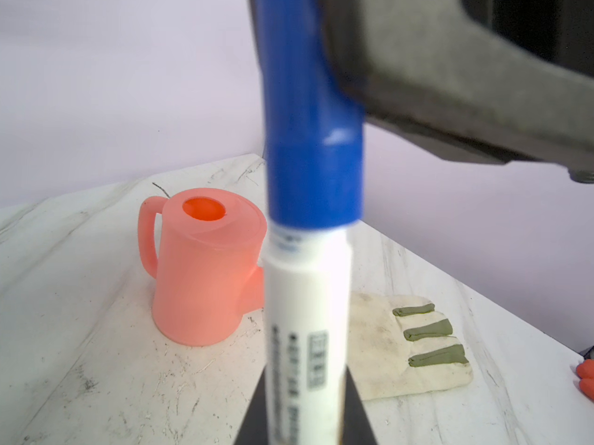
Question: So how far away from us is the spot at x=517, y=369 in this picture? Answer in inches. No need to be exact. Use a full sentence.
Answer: The camera sees the spot at x=517, y=369 at a depth of 17 in.

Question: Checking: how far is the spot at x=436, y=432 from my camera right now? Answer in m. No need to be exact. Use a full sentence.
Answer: From where the picture was taken, the spot at x=436, y=432 is about 0.33 m away.

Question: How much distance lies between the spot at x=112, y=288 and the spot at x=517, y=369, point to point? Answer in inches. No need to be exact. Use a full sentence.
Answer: The actual distance between the spot at x=112, y=288 and the spot at x=517, y=369 is close to 20 in.

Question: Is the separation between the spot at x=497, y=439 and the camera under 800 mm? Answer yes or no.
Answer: Yes

